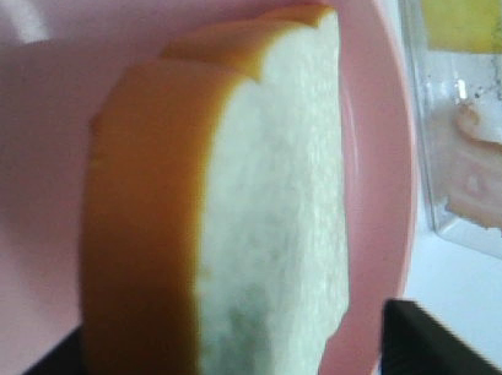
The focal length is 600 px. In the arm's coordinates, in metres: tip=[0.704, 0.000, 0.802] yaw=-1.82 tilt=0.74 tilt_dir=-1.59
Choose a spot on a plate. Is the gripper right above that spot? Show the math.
Plate: at (3, 26)
Going straight down, the gripper lands at: (90, 261)
Gap right in the picture ≈ -0.019 m
Gap up in the picture ≈ 0.062 m
Picture right, in the arm's axes = (cos(yaw), sin(yaw)) = (cos(-1.82), sin(-1.82)) = (-0.247, -0.969)
Picture up, in the arm's axes = (-sin(yaw), cos(yaw)) = (0.969, -0.247)
Move = gap right × picture right + gap up × picture up = -0.019 × (-0.247, -0.969) + 0.062 × (0.969, -0.247) = (0.065, 0.003) m
Target = tip + move = (0.704, 0.000) + (0.065, 0.003) = (0.769, 0.003) m
Length of the move = √(0.065² + 0.003²) = 0.065 m
Lined up (within 0.02 m)? 0.065 ≥ 0.02, so no
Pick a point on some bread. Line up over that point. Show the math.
Bread: at (215, 253)
Going straight down, the gripper lands at: (90, 261)
Gap right in the picture ≈ -0.026 m, after correcting for the viewing angle (in raw pixels, the point is right of the landing spot)
Gap up in the picture ≈ 0.030 m
Picture right, in the arm's axes = (cos(yaw), sin(yaw)) = (cos(-1.82), sin(-1.82)) = (-0.247, -0.969)
Picture up, in the arm's axes = (-sin(yaw), cos(yaw)) = (0.969, -0.247)
Move = gap right × picture right + gap up × picture up = -0.026 × (-0.247, -0.969) + 0.030 × (0.969, -0.247) = (0.035, 0.018) m
Target = tip + move = (0.704, 0.000) + (0.035, 0.018) = (0.739, 0.018) m
Length of the move = √(0.035² + 0.018²) = 0.039 m
Lined up already (within 0.02 m)? 0.039 ≥ 0.02, so no
